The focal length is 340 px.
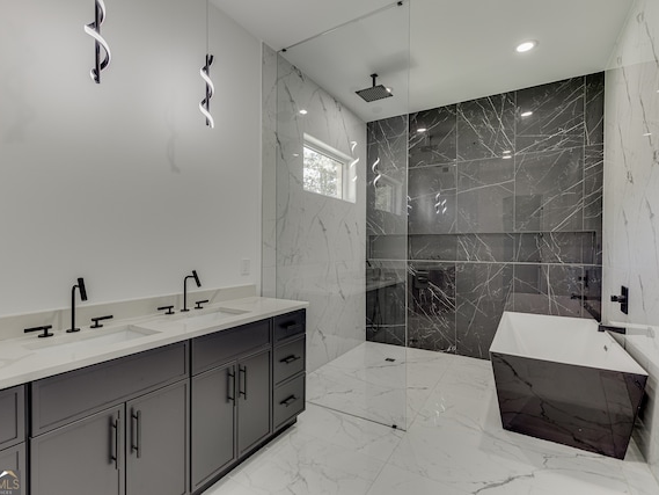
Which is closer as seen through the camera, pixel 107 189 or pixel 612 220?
pixel 107 189

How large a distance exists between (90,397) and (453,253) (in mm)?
3840

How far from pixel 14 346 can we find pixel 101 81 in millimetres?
1388

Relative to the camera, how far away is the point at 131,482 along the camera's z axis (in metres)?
1.41

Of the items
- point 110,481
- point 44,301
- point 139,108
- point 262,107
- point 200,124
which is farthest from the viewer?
point 262,107

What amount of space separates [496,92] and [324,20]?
2282 millimetres

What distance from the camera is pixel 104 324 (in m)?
1.78

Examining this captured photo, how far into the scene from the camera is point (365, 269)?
359cm

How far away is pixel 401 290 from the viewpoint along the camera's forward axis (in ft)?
11.6

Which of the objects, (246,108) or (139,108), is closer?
(139,108)

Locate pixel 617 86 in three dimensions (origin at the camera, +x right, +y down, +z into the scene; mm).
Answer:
(2455, -1375, 2988)

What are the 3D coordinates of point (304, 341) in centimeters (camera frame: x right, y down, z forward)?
(-20, 71, 256)

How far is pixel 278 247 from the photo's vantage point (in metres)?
3.06

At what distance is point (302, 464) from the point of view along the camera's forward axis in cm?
207

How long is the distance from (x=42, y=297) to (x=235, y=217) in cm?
135

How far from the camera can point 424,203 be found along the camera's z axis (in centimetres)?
437

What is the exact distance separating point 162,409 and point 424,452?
167cm

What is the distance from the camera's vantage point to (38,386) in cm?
114

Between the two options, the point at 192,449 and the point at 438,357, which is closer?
the point at 192,449

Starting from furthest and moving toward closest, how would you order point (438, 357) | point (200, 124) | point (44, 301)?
1. point (438, 357)
2. point (200, 124)
3. point (44, 301)

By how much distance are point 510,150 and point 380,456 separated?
11.2 feet

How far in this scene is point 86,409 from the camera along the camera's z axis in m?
1.28

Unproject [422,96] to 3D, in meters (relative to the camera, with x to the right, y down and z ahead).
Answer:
(1.07, -1.75, 3.97)
